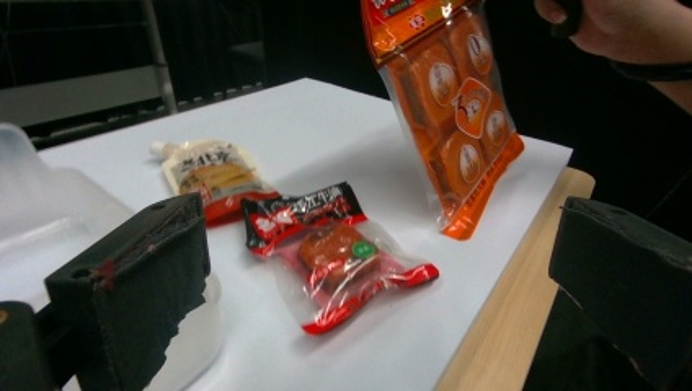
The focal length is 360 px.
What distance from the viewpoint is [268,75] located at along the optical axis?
1607 mm

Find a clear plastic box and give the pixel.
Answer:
[31,202]

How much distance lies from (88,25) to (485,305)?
2.036m

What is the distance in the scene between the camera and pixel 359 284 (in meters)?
0.246

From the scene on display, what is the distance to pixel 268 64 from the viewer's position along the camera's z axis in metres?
1.578

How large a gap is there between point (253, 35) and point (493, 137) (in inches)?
99.63

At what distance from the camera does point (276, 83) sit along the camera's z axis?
5.343 ft

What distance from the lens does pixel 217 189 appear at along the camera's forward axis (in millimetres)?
335

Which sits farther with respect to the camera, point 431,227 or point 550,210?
point 550,210

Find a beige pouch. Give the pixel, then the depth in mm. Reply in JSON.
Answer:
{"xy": [212, 175], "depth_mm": 357}

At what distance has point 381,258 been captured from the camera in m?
0.266

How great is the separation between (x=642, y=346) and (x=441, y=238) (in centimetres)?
25.2

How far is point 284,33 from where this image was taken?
150.2 cm

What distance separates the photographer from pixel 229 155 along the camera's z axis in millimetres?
413

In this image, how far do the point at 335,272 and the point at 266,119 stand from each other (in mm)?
354

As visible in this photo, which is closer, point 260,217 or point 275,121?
point 260,217

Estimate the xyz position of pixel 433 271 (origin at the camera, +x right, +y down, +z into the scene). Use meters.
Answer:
(0.066, 0.057, 0.267)

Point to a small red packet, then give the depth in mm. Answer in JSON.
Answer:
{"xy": [340, 251], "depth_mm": 263}

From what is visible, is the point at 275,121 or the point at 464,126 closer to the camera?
the point at 464,126

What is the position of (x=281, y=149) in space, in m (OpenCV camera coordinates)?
(-0.083, -0.061, 0.455)
